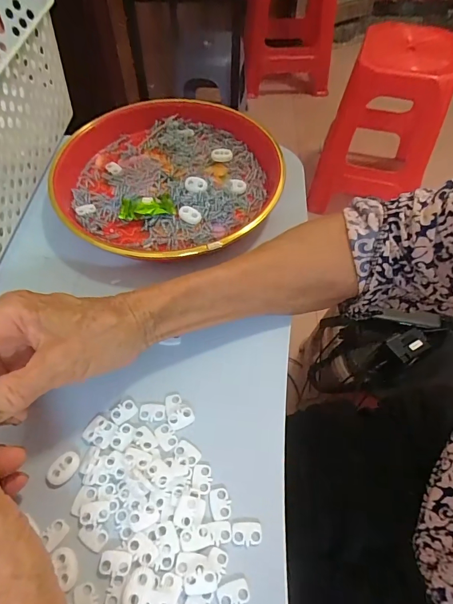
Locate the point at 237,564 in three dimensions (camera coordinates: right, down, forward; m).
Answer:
(0.006, 0.154, 0.214)

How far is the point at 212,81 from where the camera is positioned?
5.990ft

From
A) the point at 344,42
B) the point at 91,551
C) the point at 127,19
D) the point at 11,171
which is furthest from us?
the point at 344,42

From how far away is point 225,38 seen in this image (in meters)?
1.699

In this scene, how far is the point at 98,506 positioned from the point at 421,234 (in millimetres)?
286

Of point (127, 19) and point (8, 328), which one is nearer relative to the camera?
point (8, 328)

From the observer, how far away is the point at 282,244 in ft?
0.958

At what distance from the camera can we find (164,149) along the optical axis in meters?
0.428

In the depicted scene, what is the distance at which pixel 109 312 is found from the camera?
0.234m

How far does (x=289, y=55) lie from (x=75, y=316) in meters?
2.226

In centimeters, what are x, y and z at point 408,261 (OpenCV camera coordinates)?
(13.6, -2.9, 29.1)

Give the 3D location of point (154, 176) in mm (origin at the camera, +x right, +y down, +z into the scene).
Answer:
(-75, -130, 405)

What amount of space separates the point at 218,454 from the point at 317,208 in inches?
52.21

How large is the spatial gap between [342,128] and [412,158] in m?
0.253

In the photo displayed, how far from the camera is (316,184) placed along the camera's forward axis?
140.3 centimetres

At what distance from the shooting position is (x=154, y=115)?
1.447ft

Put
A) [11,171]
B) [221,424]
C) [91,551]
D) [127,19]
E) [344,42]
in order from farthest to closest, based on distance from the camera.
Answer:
1. [344,42]
2. [127,19]
3. [11,171]
4. [221,424]
5. [91,551]

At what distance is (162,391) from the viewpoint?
277 millimetres

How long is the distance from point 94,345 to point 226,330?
0.373 feet

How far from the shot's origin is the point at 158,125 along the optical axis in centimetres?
44.2

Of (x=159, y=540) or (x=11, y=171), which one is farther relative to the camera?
(x=11, y=171)

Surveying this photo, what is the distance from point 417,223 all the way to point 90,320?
0.236m

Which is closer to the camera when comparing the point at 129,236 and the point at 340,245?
the point at 340,245
